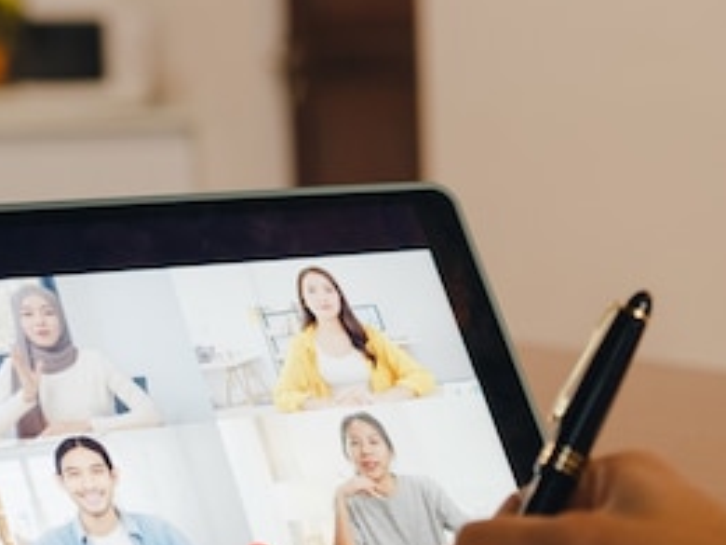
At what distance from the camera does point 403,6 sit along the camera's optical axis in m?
4.74

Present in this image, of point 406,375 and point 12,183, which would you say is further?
point 12,183

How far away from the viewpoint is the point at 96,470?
0.74 m

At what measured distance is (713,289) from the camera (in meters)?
3.68

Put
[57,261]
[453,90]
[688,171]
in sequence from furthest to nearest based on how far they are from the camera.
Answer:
1. [453,90]
2. [688,171]
3. [57,261]

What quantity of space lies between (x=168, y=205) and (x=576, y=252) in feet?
10.8

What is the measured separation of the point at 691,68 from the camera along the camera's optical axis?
371 cm

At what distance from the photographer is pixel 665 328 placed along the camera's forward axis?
3.80 m

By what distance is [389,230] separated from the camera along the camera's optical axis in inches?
33.9

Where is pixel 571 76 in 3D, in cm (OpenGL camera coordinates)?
(38, 36, -404)

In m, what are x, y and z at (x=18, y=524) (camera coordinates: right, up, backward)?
(-0.11, -0.08, -0.72)

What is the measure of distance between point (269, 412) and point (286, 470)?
0.03 meters

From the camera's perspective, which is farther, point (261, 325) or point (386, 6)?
point (386, 6)

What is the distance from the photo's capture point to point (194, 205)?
0.82 meters

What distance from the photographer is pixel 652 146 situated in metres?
3.82

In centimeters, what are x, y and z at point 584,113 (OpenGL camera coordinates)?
(40, 29, -401)

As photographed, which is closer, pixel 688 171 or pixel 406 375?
pixel 406 375

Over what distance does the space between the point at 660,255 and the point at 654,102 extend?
264mm

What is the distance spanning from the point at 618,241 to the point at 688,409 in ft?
8.61

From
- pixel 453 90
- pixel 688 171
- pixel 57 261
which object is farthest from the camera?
pixel 453 90

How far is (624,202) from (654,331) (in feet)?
0.80

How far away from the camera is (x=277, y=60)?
504 cm

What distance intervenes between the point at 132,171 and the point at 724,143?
1.61m
